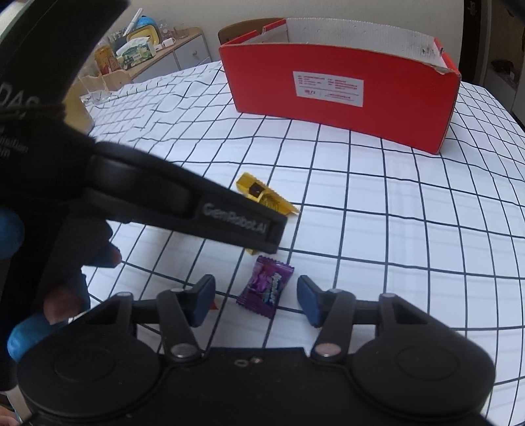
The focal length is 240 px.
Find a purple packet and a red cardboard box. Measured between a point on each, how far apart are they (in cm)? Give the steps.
Purple packet: pixel (270, 275), depth: about 17.3 cm
Red cardboard box: pixel (385, 82), depth: about 18.7 cm
Difference across the image: about 21.3 cm
Depth difference = 18.7 - 17.3 = 1.4 cm
Straight-line distance = sqrt(difference across the image^2 + depth difference^2) = sqrt(21.3^2 + 1.4^2) = 21.3 cm
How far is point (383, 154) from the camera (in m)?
0.234
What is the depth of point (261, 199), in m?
0.181
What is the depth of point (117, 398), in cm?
3.5
